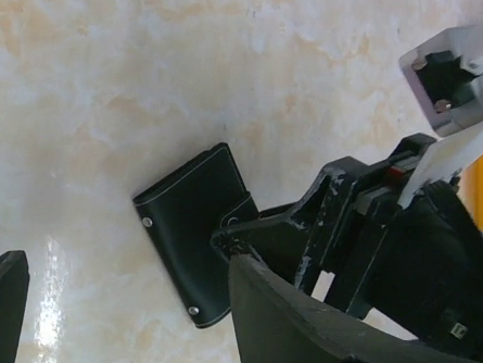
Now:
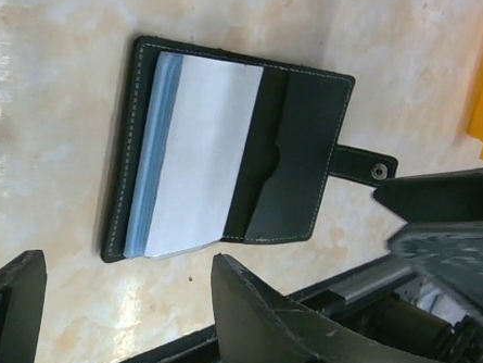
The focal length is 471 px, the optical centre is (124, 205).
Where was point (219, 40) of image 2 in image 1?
[244, 130]
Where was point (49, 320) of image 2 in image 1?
[133, 315]
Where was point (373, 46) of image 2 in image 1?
[362, 145]
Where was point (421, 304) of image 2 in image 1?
out of view
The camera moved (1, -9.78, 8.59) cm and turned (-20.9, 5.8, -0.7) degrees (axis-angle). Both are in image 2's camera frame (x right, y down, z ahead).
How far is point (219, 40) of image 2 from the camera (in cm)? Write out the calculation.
Same point in image 1: (244, 130)
Lens distortion: small
Without the rotation = (244, 130) rotated by (20.9, -5.8, 0.7) degrees = (209, -61)
Shift in y = -61 − 40 = -101 px
Pixels from centre = -61 − 205 = -266 px
Depth = (focal length × move down − pixels from centre × move ahead) ÷ shift = (471 × (-9.78) − (-266) × 8.59) ÷ (-101) = (-4606.38 − (-2284.94)) ÷ (-101) = -2321.44 ÷ (-101) = 23.0 cm
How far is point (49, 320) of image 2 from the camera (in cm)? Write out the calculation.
Same point in image 1: (133, 315)
Lens distortion: small
Without the rotation = (133, 315) rotated by (20.9, -5.8, 0.7) degrees = (85, 141)
Shift in y = 141 − 320 = -179 px
Pixels from centre = 141 − 205 = -64 px
Depth = (focal length × move down − pixels from centre × move ahead) ÷ shift = (471 × (-9.78) − (-64) × 8.59) ÷ (-179) = (-4606.38 − (-549.76)) ÷ (-179) = -4056.62 ÷ (-179) = 22.7 cm
